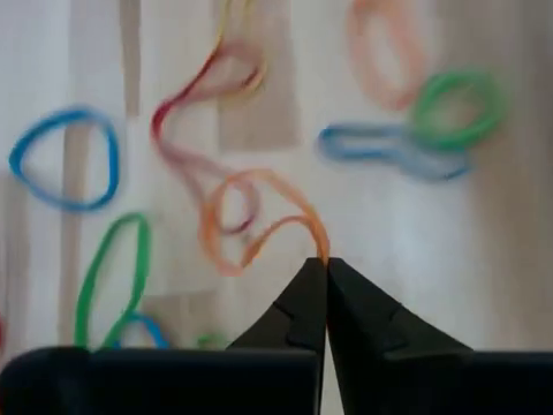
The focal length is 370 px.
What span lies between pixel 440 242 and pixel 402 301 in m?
0.037

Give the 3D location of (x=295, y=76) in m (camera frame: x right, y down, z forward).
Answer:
(0.011, -0.076, 0.219)

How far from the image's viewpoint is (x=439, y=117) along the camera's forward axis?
209 millimetres

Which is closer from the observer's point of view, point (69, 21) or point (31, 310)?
point (31, 310)

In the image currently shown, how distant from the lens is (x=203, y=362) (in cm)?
3.5

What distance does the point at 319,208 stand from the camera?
0.202 metres

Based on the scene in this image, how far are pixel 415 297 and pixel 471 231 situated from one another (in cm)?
4.8

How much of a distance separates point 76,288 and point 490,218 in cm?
22.3

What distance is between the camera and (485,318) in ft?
0.612

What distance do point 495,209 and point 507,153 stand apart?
0.033m

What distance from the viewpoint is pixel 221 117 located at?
0.707ft

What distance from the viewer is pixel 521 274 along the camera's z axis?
0.624ft

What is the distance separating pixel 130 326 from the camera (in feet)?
0.634

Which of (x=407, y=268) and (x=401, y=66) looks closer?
(x=407, y=268)

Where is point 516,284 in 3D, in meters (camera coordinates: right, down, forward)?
(0.125, 0.040, 0.189)

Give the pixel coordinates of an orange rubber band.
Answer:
(255, 225)

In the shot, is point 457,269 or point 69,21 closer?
point 457,269

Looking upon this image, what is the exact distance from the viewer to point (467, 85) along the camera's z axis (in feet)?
0.697
